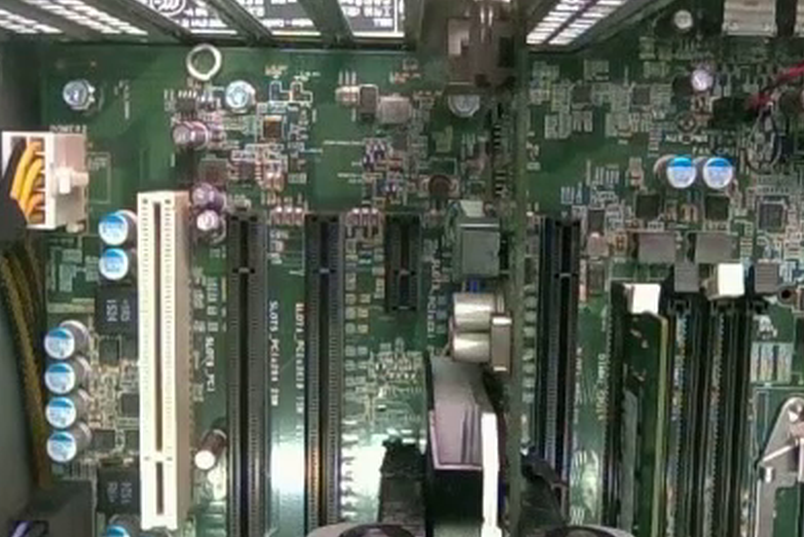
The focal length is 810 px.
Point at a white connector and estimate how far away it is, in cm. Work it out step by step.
Location: (60, 180)
Edge pixels: (44, 132), (44, 229)
Size in the image = 229 − 132 = 97 px
True size ≈ 2.3 cm
Distance from the camera = focal length × true size / size in the image = 810 × 2.3 / 97 = 19.2 cm
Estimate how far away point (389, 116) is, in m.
0.211
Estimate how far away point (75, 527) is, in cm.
20.5
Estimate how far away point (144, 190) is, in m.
0.212
